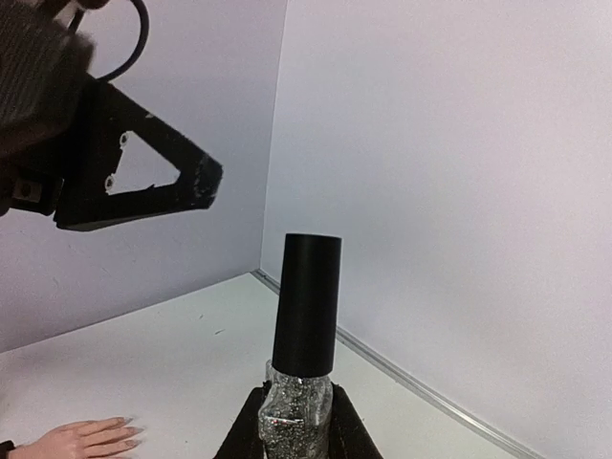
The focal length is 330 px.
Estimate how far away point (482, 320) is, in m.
0.476
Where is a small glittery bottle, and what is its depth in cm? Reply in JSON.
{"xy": [296, 408], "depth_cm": 7.0}
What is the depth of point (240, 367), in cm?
56.6
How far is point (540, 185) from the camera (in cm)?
37.8
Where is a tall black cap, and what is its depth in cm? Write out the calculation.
Location: (304, 339)
Edge pixels: (301, 377), (315, 235)
Size in pixels = √((315 - 301)² + (377 - 235)²) = 143 px
Real size ≈ 3.5 cm
Depth = focal length · real size / size in pixels = 330 · 3.5 / 143 = 8.1 cm
